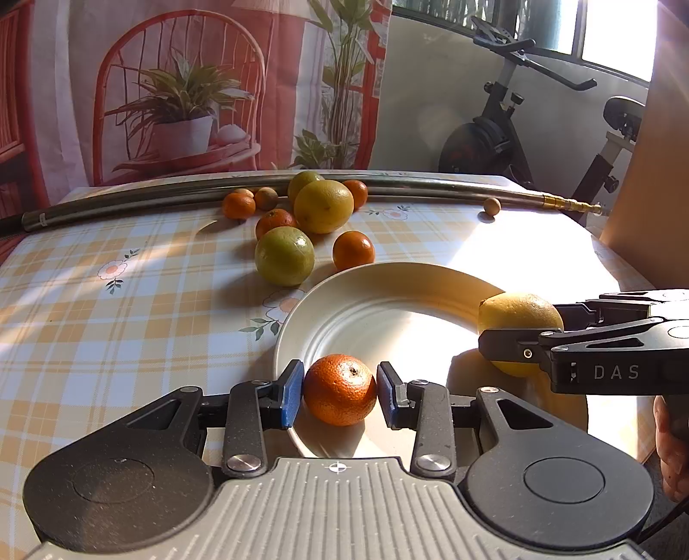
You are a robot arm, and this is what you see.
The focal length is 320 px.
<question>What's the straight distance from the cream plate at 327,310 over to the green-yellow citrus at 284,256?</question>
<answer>53 millimetres.</answer>
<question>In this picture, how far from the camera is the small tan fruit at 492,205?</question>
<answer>415 millimetres.</answer>
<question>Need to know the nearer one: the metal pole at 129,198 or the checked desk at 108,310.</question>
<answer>The checked desk.</answer>
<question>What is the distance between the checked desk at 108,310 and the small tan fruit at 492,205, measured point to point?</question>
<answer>474 millimetres.</answer>
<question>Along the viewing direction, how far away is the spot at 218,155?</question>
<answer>663 millimetres.</answer>
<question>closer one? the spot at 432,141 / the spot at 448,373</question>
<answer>The spot at 448,373.</answer>
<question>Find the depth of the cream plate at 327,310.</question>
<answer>212 millimetres.</answer>
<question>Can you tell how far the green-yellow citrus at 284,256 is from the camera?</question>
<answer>231 millimetres.</answer>
